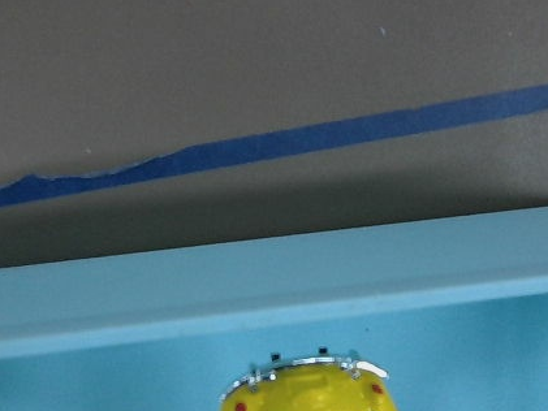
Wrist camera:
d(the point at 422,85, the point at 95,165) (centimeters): 12.7
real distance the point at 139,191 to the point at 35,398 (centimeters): 9.5
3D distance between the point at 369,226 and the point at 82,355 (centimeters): 12.6
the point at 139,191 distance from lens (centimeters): 23.0
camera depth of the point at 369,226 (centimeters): 24.0
